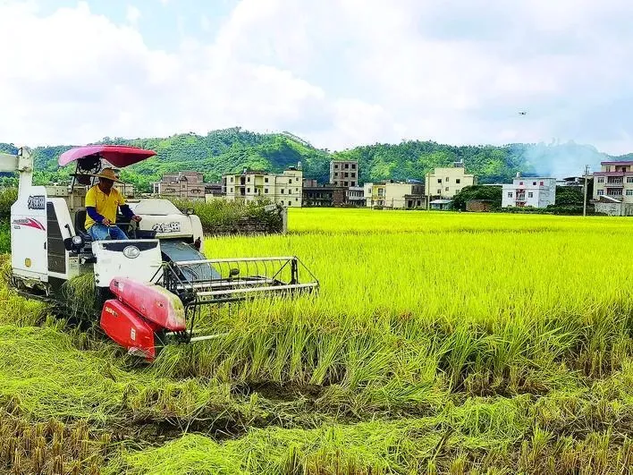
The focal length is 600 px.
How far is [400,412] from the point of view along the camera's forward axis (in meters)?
3.94

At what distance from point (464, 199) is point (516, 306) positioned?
5631 cm

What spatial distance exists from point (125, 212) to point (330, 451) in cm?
402

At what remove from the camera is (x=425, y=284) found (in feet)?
20.1

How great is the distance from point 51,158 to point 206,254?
5012cm

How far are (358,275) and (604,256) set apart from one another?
487cm

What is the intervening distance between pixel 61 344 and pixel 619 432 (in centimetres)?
444

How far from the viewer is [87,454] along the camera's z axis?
10.4 feet

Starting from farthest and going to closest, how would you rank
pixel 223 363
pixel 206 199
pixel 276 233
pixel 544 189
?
pixel 544 189 > pixel 206 199 > pixel 276 233 > pixel 223 363

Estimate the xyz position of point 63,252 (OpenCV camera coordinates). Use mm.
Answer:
(-2471, 148, 5824)

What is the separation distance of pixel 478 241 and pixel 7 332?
9305mm

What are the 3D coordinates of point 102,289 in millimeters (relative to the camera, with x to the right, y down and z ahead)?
(-1860, 451, 5191)

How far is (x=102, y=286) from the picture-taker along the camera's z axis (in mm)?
5160

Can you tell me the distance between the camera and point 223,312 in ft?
16.7

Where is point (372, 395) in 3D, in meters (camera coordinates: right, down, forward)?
(0.39, 1.09, 4.12)

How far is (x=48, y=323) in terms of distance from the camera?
240 inches

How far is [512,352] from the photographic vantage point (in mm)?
4684

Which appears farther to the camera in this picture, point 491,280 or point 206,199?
point 206,199

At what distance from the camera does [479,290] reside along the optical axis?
582cm

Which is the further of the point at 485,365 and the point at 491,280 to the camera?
the point at 491,280

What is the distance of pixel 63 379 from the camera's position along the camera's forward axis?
4.35m

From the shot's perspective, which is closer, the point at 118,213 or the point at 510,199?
the point at 118,213

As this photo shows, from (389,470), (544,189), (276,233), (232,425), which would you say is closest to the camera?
(389,470)
